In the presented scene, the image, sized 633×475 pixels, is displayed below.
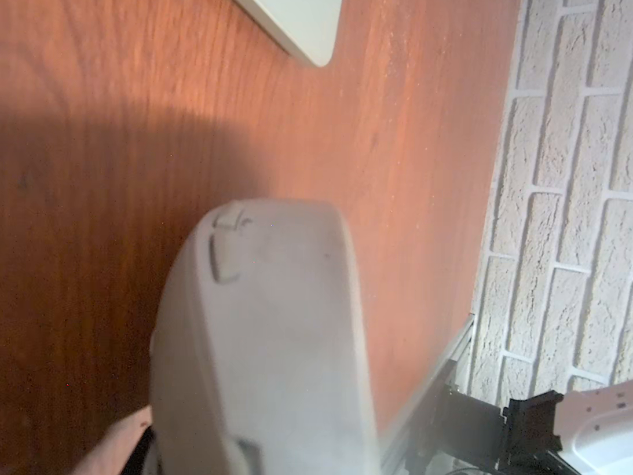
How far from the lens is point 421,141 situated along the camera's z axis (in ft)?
1.016

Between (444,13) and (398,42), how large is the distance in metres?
0.102

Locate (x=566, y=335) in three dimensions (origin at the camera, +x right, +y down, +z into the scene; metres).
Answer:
(0.387, 0.143, 0.727)

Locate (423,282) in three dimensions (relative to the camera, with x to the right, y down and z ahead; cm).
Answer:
(9.2, 3.7, 38.4)

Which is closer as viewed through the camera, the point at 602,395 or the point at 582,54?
the point at 602,395

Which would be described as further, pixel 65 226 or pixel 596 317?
pixel 596 317

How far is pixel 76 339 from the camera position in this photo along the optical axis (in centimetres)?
8.0

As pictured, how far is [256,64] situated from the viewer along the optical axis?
4.75 inches

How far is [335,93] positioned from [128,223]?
11.5 cm

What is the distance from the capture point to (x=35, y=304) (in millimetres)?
70

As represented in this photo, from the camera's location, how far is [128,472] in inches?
2.84

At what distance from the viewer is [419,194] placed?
0.326 metres

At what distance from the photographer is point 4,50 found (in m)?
0.057

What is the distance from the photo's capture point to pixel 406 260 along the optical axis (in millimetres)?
323

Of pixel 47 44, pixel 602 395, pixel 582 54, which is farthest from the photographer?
pixel 582 54

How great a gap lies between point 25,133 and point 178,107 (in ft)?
0.127

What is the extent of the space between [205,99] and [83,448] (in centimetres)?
8.8

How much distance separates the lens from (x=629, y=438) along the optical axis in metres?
0.400

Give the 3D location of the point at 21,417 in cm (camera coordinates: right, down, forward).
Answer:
(-6.0, 3.5, 7.1)

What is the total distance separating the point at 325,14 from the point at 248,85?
43 mm

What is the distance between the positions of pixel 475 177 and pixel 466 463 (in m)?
0.319

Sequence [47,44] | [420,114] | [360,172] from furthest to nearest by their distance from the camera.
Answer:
1. [420,114]
2. [360,172]
3. [47,44]

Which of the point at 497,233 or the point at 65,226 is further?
the point at 497,233
